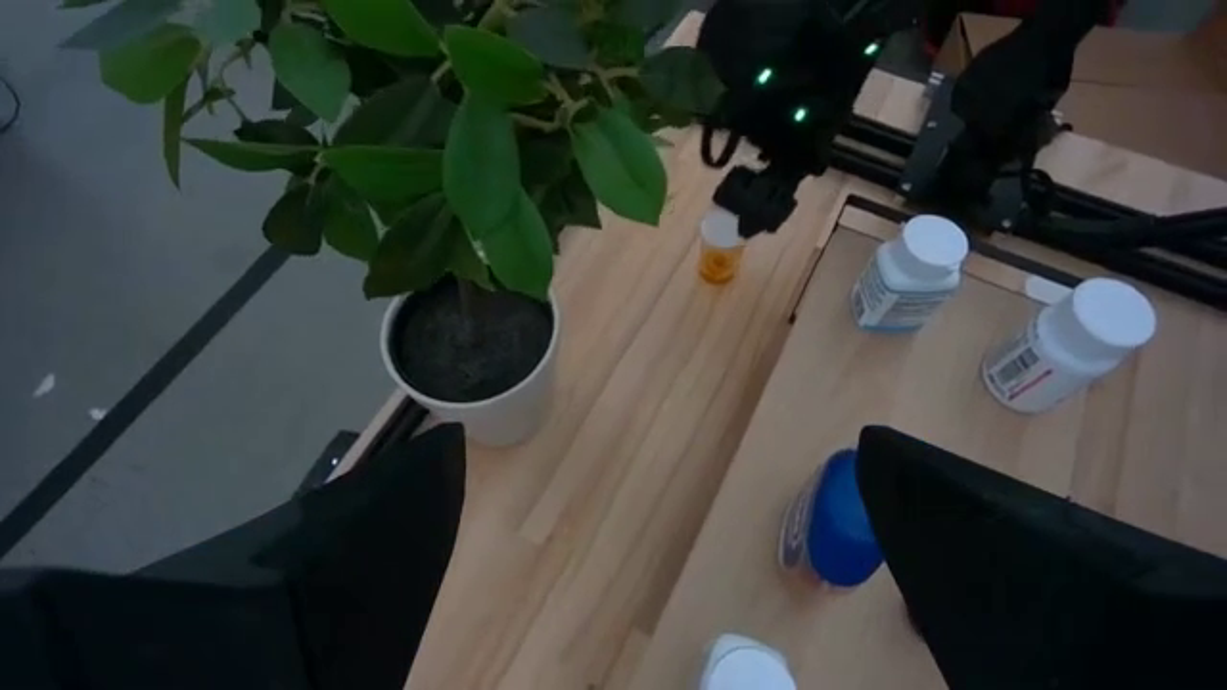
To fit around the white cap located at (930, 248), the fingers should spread 3.8 centimetres.
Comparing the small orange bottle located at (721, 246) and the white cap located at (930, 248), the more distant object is the small orange bottle.
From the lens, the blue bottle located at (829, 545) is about 29.6 centimetres away.
